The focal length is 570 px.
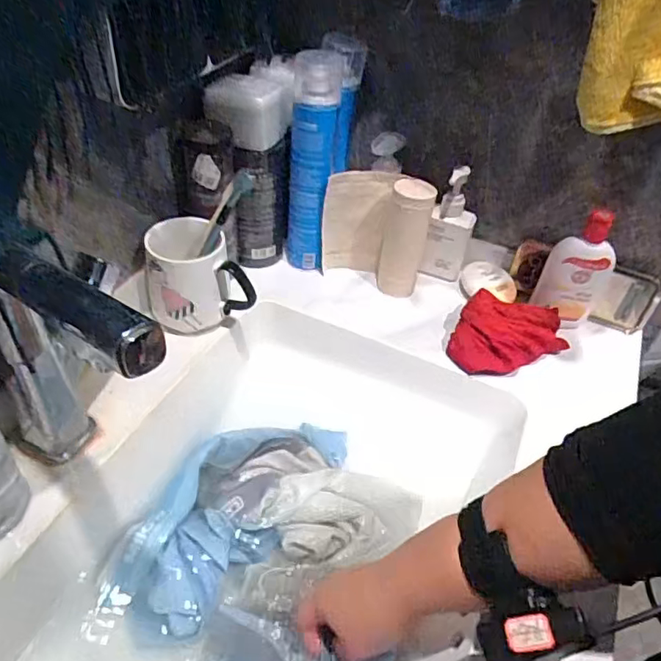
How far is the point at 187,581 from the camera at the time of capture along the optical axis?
52.9 centimetres

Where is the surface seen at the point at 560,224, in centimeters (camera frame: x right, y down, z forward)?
(27.6, -12.7, 68.3)

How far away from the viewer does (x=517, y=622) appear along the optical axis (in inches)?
14.53

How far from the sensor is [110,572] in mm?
519

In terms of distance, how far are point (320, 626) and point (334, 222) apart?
0.434m

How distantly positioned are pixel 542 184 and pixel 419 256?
6.53 inches

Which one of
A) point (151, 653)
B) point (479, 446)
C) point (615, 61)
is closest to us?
point (615, 61)

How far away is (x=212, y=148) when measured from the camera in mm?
598

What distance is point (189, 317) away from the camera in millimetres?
616

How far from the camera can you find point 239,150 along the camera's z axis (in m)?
0.611

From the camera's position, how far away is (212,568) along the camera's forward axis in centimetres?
54.0

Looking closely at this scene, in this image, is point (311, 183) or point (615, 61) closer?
point (615, 61)

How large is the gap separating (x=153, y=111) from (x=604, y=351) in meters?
0.589

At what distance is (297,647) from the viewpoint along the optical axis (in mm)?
486

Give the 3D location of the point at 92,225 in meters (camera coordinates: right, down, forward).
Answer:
(-0.229, -0.102, 0.550)

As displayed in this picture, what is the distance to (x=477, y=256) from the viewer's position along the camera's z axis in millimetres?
739

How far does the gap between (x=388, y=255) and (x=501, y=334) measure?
181mm

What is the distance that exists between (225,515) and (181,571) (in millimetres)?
64

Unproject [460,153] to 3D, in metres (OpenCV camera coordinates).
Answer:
(0.157, -0.214, 0.688)

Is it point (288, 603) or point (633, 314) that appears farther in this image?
point (633, 314)

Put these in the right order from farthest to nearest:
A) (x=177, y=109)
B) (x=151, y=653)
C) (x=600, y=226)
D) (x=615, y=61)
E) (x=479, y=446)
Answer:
(x=479, y=446) > (x=600, y=226) > (x=177, y=109) > (x=151, y=653) > (x=615, y=61)

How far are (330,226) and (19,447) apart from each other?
406mm
